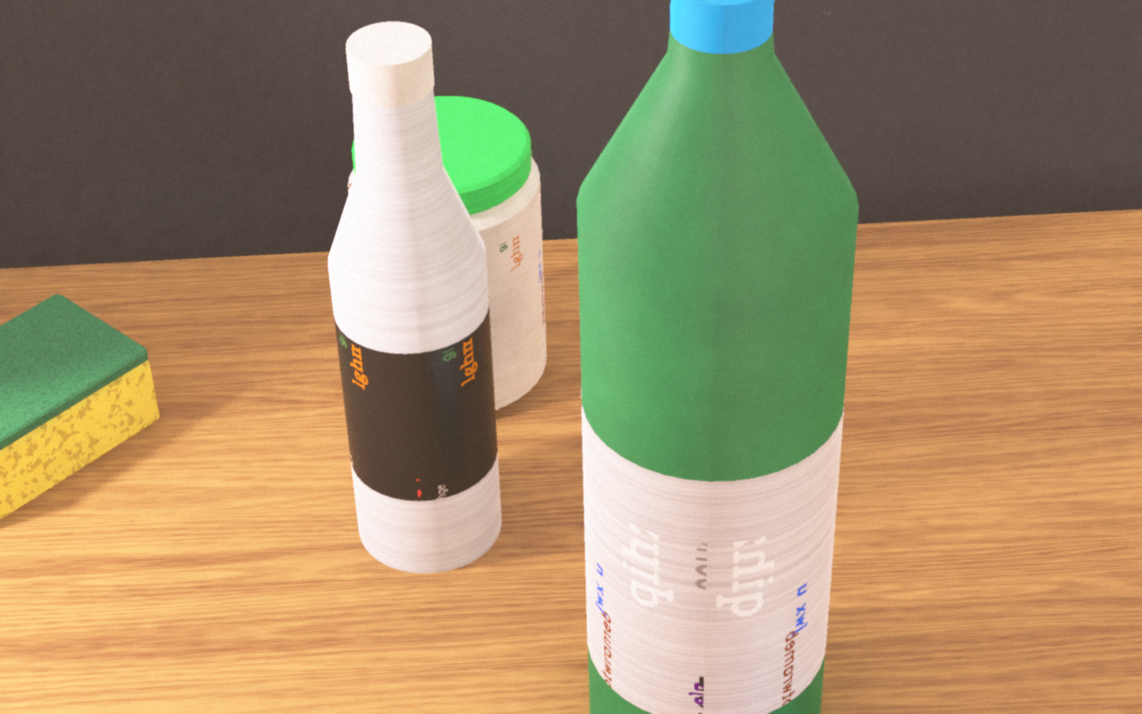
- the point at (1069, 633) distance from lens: 0.838m
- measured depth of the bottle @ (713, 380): 0.655m
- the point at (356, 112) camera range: 0.760m
